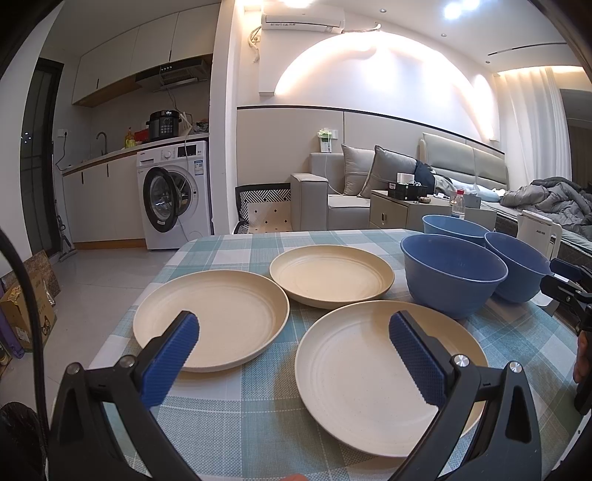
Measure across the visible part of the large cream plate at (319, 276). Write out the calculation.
True span ≈ 19.3 cm
Opposite edges: (271, 277), (394, 277)
Apparent span = 394 − 271 = 123 px
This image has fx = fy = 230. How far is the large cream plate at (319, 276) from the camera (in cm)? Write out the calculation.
Depth = focal length × true span / apparent span = 230 × 19.3 / 123 = 36.1 cm
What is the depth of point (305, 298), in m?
0.28
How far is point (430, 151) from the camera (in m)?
2.01
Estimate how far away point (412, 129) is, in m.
2.03
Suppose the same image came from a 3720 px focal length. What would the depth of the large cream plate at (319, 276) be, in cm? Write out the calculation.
Depth = focal length × true span / apparent span = 3720 × 19.3 / 123 = 583.7 cm
